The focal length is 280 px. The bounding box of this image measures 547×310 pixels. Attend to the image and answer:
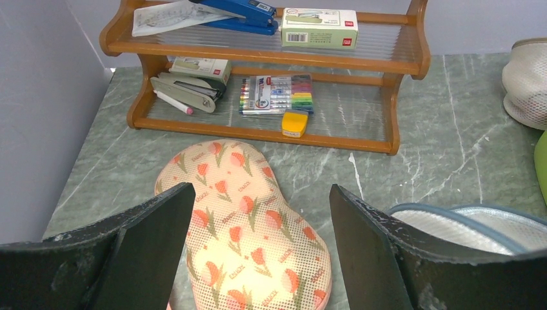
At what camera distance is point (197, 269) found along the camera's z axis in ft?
1.157

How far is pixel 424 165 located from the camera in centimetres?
48.4

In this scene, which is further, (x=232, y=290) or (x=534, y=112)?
(x=534, y=112)

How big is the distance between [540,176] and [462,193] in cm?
12.8

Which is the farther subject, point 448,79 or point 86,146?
point 448,79

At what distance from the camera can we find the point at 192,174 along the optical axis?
43.1cm

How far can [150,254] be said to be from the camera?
0.097 metres

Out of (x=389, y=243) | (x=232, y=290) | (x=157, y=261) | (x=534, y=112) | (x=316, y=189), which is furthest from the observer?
(x=534, y=112)

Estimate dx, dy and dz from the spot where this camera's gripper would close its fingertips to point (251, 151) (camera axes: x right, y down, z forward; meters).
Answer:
(-0.029, -0.026, 0.312)

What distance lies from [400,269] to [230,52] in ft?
1.330

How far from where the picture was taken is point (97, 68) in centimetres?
63.5

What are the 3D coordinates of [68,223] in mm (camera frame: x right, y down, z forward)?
(-326, 105, 438)

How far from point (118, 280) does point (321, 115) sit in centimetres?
51.0

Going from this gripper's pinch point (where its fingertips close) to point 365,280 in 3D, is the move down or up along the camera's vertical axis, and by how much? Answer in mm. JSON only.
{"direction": "down", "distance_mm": 24}

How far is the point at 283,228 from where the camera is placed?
37.5 cm

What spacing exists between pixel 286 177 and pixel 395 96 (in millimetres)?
247

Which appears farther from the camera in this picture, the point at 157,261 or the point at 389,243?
the point at 157,261

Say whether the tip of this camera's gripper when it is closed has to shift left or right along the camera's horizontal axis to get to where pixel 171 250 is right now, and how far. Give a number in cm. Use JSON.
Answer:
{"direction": "left", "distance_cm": 3.7}

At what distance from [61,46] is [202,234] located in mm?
464

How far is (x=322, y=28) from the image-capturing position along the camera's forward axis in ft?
1.319

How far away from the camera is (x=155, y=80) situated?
1.824ft

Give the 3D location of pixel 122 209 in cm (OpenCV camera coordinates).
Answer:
(-24.4, 8.6, 44.9)

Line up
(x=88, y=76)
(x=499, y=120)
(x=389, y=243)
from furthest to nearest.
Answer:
(x=88, y=76) > (x=499, y=120) > (x=389, y=243)

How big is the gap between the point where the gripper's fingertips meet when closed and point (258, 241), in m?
0.247

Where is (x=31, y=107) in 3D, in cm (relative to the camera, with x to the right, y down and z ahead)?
(-39.3, -8.0, 44.8)

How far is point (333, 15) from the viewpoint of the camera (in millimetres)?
415

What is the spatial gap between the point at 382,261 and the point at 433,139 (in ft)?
1.697
